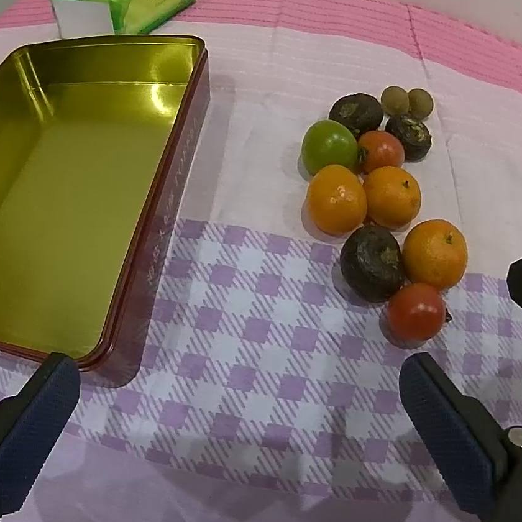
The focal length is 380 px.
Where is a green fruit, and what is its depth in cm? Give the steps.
Pixel: (329, 143)
Endpoints: (301, 150), (356, 141)
Size in pixels = √((356 − 301)² + (150 − 141)²) = 56 px
Real size ≈ 3.5 cm
Depth = focal length × real size / size in pixels = 380 × 3.5 / 56 = 23.8 cm
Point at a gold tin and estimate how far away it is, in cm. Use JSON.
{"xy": [29, 236], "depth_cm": 22.5}
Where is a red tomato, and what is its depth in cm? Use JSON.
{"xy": [416, 312], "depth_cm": 17.8}
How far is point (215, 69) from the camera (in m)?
0.311
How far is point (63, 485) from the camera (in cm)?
15.3
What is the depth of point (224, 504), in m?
0.153
